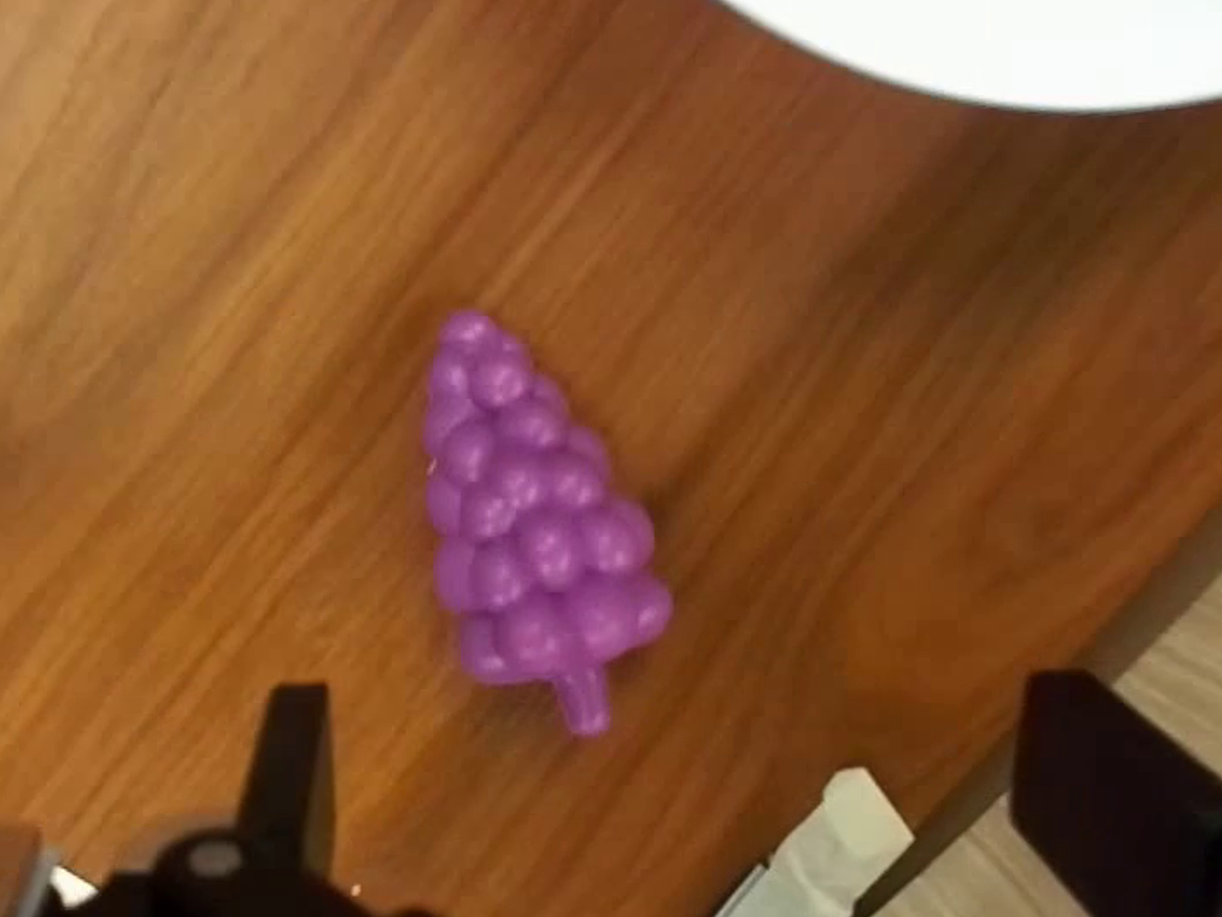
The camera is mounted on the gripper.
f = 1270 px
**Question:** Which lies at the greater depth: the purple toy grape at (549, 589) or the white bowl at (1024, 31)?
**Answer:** That would be the purple toy grape.

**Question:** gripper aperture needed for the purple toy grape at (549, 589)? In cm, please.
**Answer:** Around 3.6 cm across.

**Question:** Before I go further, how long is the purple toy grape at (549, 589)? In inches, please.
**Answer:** Looks like 3.4 in.

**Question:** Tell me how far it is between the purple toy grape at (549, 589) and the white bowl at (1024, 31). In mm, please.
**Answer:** Somewhere around 116 mm.

